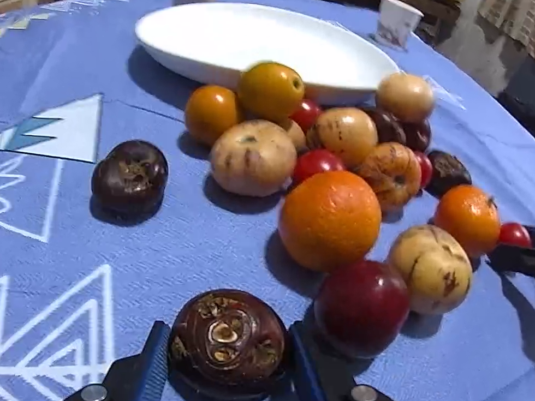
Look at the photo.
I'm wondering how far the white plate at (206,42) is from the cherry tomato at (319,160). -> ~0.229 metres
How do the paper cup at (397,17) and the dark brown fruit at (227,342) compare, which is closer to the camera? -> The dark brown fruit.
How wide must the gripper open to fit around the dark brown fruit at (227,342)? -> Maybe 0.041 metres.
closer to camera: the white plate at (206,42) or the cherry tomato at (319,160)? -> The cherry tomato.
